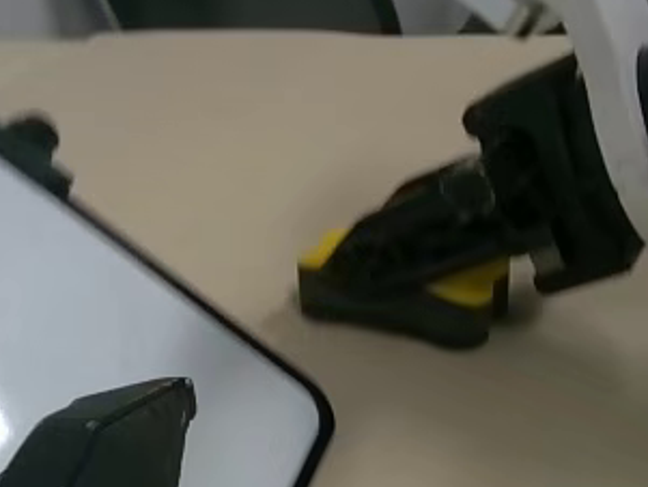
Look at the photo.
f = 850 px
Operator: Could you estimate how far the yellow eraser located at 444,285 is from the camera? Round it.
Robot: 28 cm
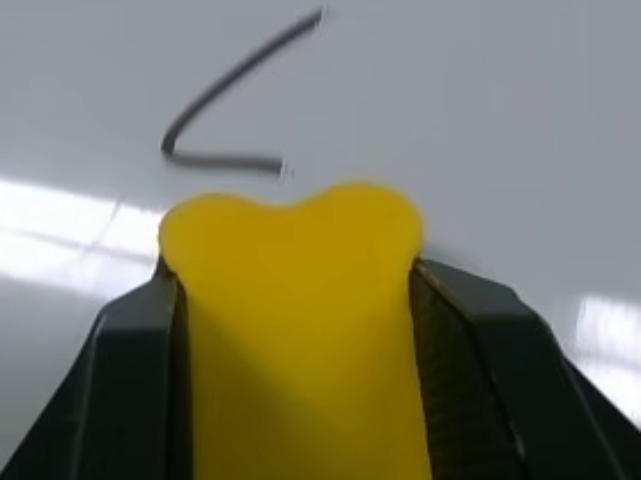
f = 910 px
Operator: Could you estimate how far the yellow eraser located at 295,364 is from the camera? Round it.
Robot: 10 cm
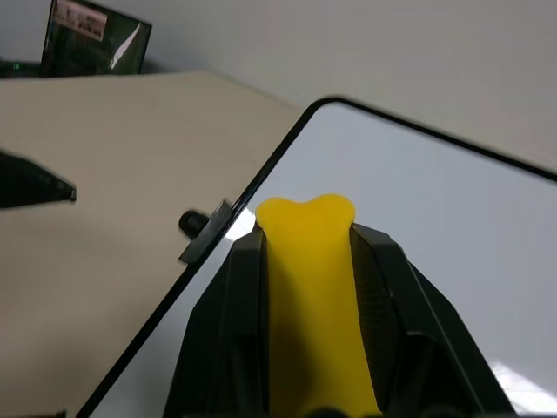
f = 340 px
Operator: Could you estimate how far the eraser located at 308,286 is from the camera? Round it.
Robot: 9 cm
